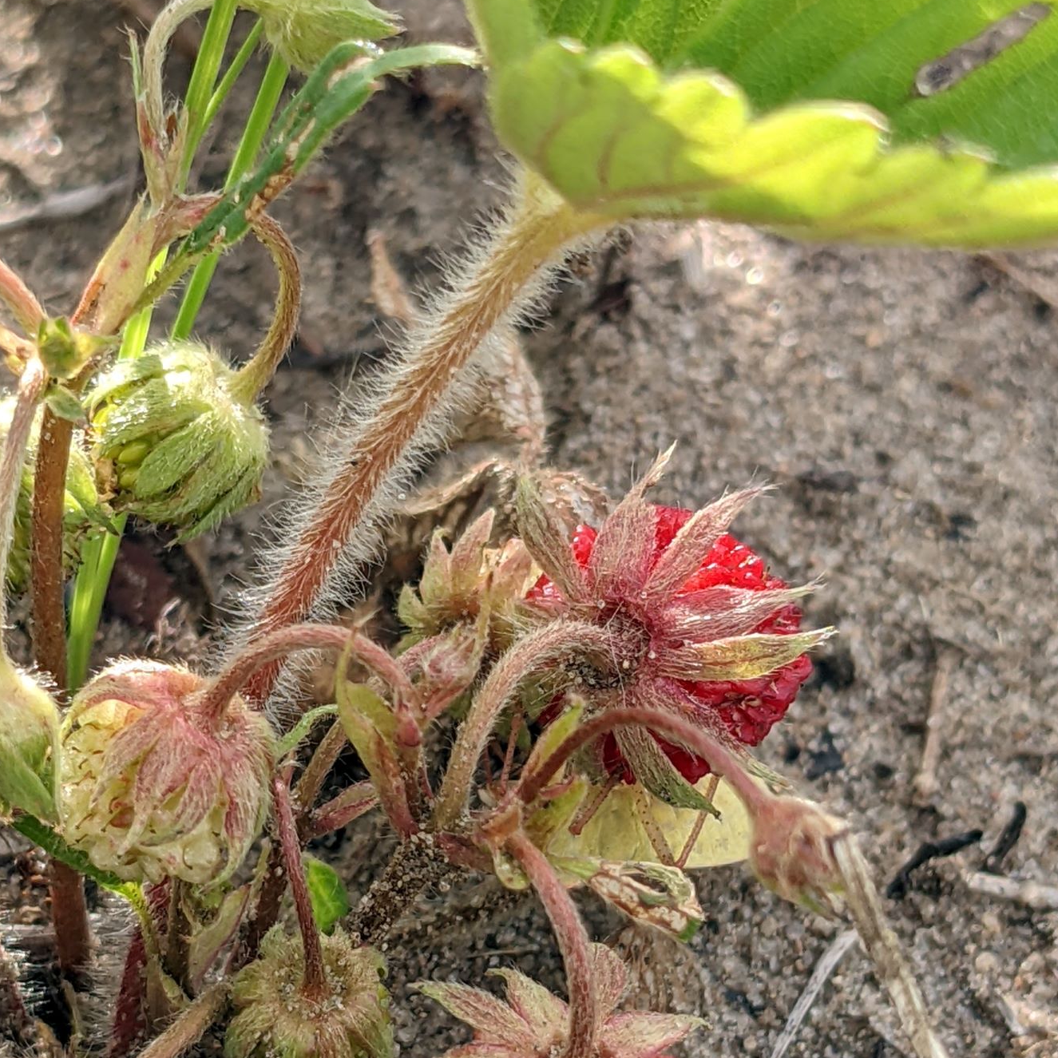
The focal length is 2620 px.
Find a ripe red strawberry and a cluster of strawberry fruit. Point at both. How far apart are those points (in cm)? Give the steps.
Ripe red strawberry: pixel (681, 624), depth ≈ 11.8 cm
Cluster of strawberry fruit: pixel (223, 882), depth ≈ 11.5 cm
Difference in the image plane ≈ 2.3 cm
Depth difference = 11.8 - 11.5 = 0.3 cm
Distance = √(difference in the image plane² + depth difference²) = √(2.3² + 0.3²) = 2.3 cm
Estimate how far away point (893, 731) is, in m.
0.160
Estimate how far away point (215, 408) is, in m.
0.120
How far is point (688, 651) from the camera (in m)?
0.118
